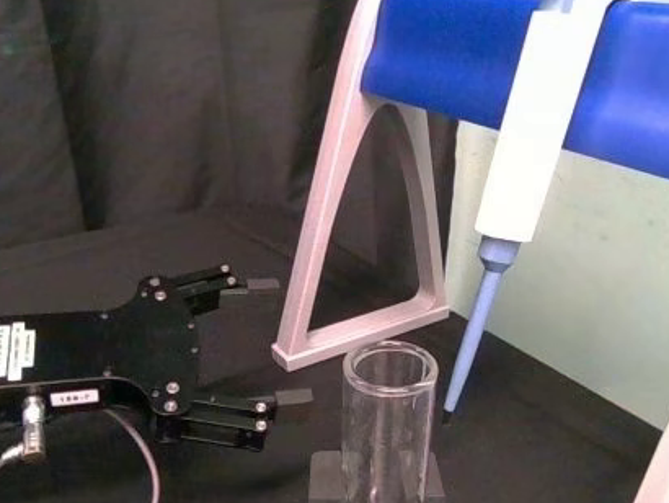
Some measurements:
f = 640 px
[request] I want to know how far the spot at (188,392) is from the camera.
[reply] About 0.297 m
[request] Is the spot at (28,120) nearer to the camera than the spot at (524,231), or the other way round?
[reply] The spot at (524,231)
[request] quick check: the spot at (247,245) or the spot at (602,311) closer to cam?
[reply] The spot at (247,245)
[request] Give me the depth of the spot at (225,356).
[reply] About 0.498 m
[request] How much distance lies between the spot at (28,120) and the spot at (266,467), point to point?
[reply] About 0.445 m
